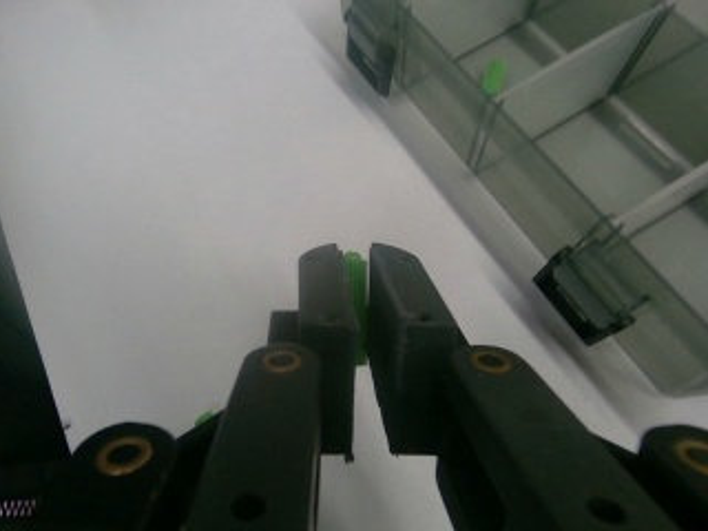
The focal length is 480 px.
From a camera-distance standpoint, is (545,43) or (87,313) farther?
(545,43)

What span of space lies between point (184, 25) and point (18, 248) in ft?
0.423

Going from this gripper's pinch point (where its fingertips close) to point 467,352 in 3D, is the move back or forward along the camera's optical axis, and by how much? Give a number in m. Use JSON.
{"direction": "back", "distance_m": 0.038}

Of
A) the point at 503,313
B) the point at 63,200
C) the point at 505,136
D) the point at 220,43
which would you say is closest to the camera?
the point at 505,136

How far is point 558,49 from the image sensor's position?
0.659 feet

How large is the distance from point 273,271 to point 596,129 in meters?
0.131

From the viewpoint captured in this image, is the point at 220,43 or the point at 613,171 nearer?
the point at 613,171

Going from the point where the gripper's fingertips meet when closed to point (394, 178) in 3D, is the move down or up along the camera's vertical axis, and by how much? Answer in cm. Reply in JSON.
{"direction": "up", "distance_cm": 4.0}

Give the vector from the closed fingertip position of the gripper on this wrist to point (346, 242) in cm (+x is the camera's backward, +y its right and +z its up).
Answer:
(-6.7, -0.1, 1.5)

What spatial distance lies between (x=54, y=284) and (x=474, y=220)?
0.539ft

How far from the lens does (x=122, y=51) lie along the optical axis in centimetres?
22.1

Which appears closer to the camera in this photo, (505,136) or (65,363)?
(505,136)

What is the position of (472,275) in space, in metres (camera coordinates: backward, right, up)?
(-0.172, 0.041, -0.003)

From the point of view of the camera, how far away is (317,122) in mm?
199

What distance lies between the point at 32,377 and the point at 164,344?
0.059m

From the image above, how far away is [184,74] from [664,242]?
202 mm

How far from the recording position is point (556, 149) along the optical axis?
0.185m

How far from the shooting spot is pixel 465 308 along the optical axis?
6.61 inches

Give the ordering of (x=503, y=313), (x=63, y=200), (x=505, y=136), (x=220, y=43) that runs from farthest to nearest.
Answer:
(x=220, y=43)
(x=63, y=200)
(x=503, y=313)
(x=505, y=136)

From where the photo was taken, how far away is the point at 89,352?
6.70 inches

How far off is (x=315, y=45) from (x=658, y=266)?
160 millimetres

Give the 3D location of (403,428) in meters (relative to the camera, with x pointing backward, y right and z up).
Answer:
(-0.078, 0.008, -0.026)

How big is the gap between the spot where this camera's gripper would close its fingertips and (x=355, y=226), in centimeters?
7.2

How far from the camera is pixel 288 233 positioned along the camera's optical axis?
0.182 meters

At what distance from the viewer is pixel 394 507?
0.483 feet

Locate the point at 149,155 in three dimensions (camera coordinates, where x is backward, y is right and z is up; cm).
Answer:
(-19.9, -8.8, 4.7)

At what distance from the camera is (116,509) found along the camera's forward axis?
4.7 centimetres
